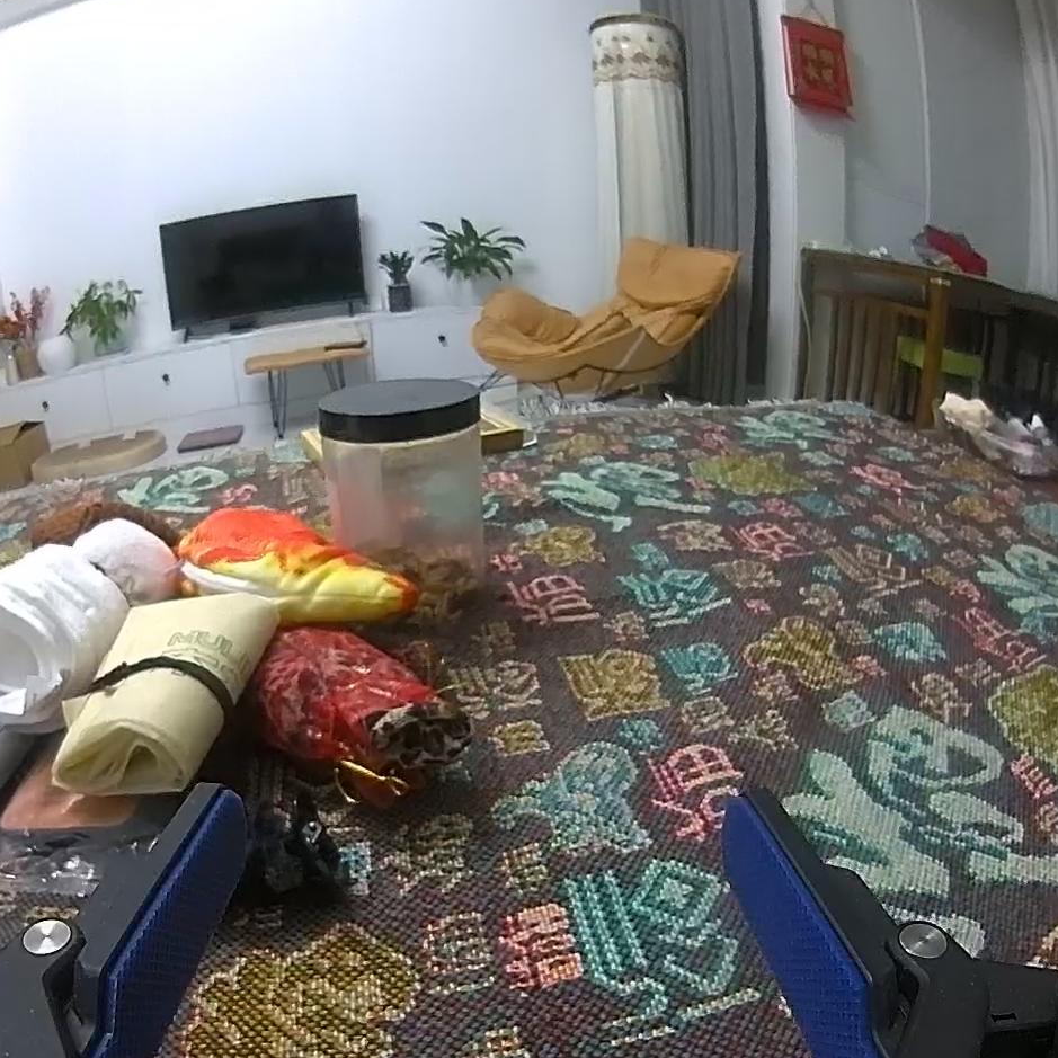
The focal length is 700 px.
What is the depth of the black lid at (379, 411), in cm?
35.9
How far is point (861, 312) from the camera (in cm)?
208.5
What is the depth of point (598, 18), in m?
2.235
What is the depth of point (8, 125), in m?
2.119
